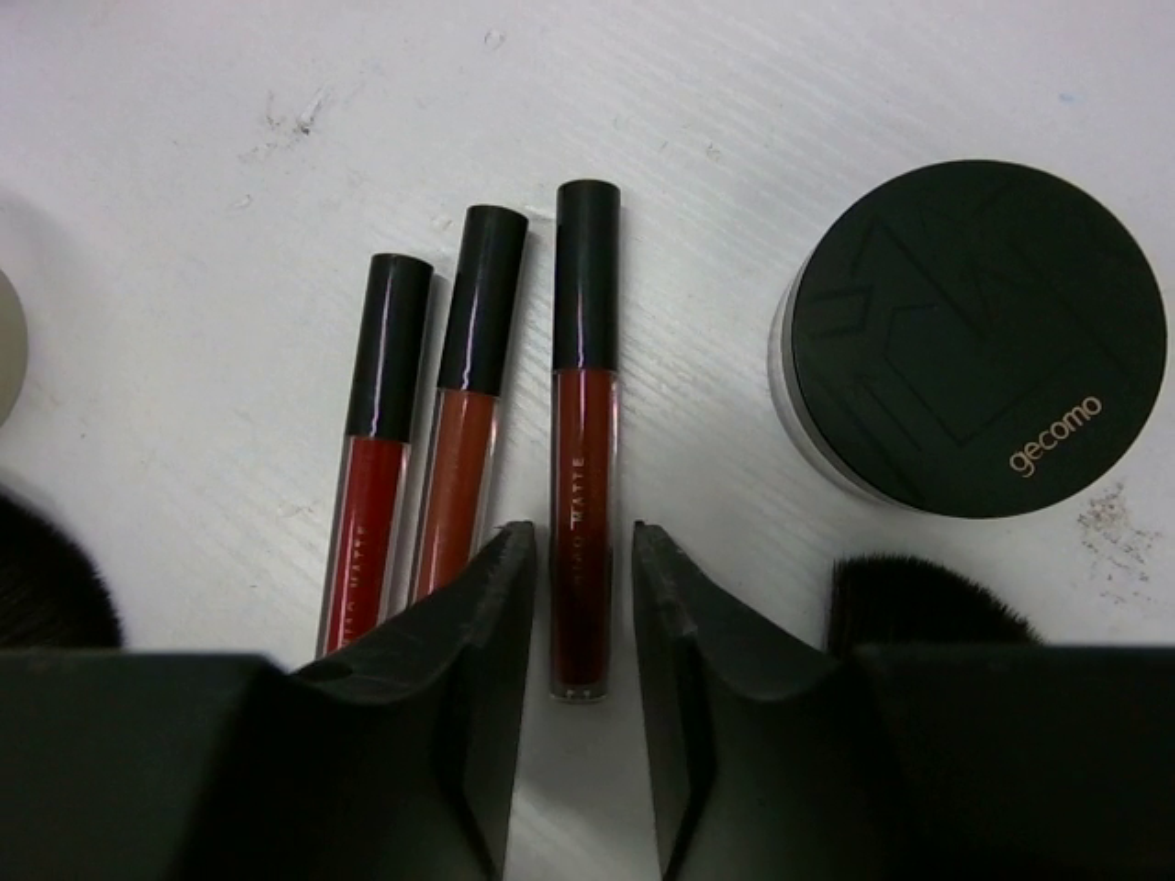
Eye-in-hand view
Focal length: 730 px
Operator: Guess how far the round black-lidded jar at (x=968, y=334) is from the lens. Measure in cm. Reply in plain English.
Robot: The z-distance from the camera to the round black-lidded jar at (x=968, y=334) is 12 cm.
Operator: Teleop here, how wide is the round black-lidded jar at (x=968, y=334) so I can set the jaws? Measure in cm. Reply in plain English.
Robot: To grasp the round black-lidded jar at (x=968, y=334), the gripper must open about 6 cm.
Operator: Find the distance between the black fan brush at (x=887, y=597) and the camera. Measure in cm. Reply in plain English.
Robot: The depth of the black fan brush at (x=887, y=597) is 14 cm.
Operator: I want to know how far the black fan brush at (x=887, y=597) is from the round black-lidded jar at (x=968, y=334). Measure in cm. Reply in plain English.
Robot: In the real scene, the black fan brush at (x=887, y=597) and the round black-lidded jar at (x=968, y=334) are separated by 5 cm, point to point.
